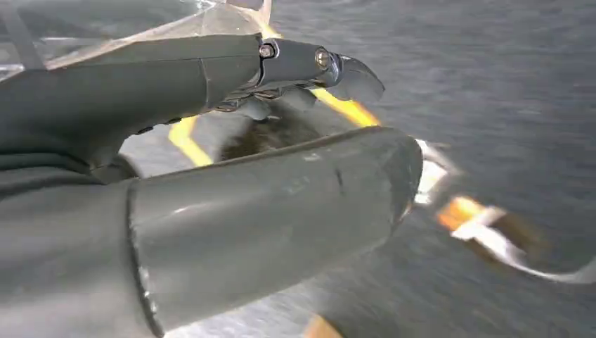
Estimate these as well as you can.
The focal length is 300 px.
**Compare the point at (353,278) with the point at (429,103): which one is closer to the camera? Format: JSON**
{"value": "point at (429,103)"}

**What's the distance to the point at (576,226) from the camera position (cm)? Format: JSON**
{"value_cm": 53.4}

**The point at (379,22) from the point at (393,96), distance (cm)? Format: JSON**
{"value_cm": 14.2}

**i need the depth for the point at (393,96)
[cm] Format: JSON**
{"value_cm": 61.1}

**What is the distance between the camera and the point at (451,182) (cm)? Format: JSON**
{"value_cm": 61.3}

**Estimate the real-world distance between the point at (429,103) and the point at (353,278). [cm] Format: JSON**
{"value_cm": 49.2}

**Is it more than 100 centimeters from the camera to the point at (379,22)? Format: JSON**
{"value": false}

